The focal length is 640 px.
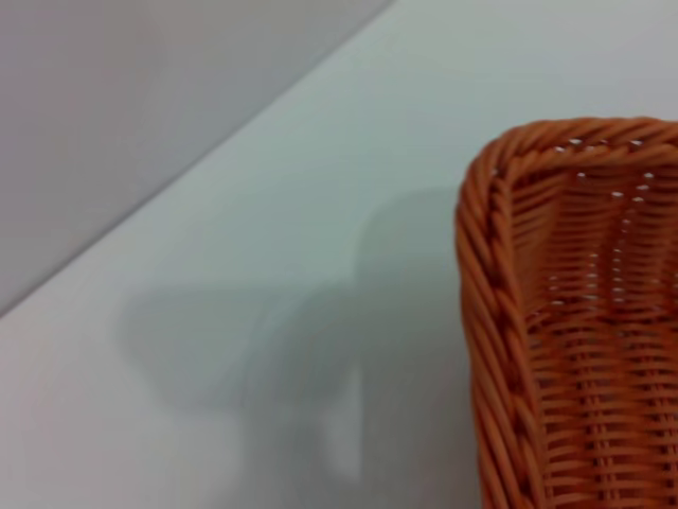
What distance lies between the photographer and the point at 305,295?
29.9 centimetres

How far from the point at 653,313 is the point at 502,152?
0.428 ft

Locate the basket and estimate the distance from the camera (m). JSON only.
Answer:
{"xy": [572, 318], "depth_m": 0.281}

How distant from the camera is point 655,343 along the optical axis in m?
0.278

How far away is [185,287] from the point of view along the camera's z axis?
30.3 centimetres

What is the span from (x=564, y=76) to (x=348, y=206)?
13.7cm

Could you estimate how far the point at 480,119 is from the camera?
1.105 feet

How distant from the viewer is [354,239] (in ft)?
1.018

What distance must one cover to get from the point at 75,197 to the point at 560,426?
0.234 m

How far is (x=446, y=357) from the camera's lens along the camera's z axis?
284mm

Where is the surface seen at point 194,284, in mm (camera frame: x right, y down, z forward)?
(-65, 13, 304)

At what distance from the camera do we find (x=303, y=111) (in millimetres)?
343

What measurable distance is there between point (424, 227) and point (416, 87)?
0.085 m

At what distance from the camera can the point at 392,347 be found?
287 millimetres

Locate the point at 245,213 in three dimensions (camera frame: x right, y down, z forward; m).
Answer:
(-0.043, -0.022, 0.318)
